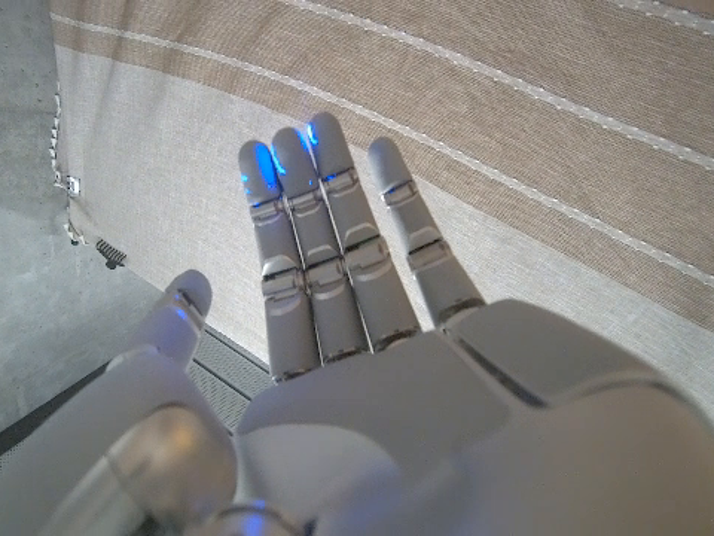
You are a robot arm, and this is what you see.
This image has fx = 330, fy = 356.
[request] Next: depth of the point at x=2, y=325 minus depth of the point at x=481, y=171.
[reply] Approximately 30.9 centimetres
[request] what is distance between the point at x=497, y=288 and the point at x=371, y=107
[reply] Approximately 35.6 centimetres
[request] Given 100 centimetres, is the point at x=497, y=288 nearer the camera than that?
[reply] Yes
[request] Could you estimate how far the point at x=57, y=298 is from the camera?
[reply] Approximately 101.4 centimetres
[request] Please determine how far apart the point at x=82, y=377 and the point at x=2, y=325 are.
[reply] Approximately 48.6 centimetres
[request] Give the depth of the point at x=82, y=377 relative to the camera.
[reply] Approximately 126.1 centimetres
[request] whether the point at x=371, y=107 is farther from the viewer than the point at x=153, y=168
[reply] No
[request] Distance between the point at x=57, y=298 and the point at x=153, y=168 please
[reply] Approximately 67.4 centimetres
